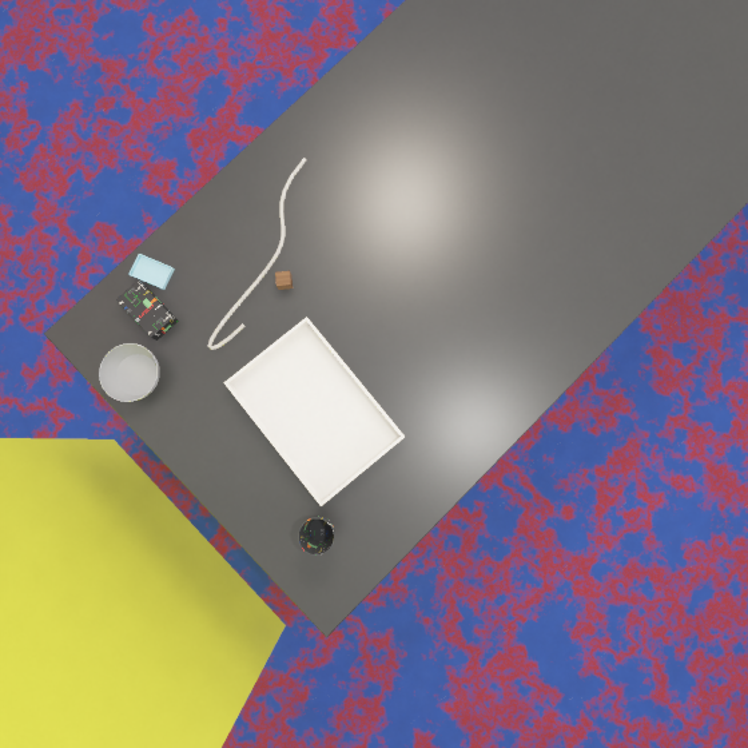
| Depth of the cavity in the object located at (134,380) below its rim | 32 mm |
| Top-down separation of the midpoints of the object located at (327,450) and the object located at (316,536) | 196 mm |
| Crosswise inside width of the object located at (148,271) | 38 mm |
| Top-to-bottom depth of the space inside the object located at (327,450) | 25 mm |
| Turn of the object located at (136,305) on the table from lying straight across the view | 46 degrees |
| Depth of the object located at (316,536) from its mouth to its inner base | 69 mm |
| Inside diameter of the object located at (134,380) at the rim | 96 mm |
